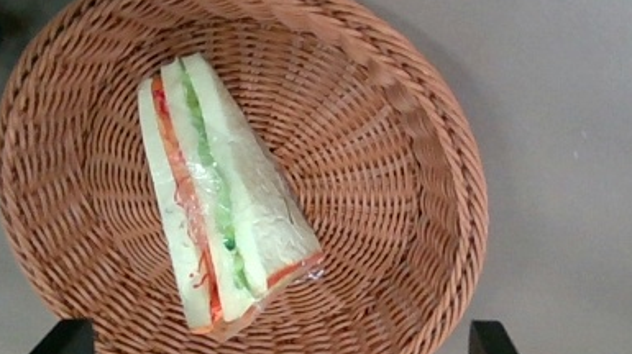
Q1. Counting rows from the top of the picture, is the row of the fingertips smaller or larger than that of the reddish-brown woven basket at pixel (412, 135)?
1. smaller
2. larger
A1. 2

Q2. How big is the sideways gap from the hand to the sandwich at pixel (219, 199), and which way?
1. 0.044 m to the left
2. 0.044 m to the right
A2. 1

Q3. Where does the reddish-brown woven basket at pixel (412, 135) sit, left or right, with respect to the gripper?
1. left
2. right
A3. 2

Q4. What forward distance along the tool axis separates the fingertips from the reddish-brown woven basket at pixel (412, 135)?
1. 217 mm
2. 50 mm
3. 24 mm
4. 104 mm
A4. 1

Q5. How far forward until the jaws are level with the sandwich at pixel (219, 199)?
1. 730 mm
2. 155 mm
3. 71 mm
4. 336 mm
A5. 2

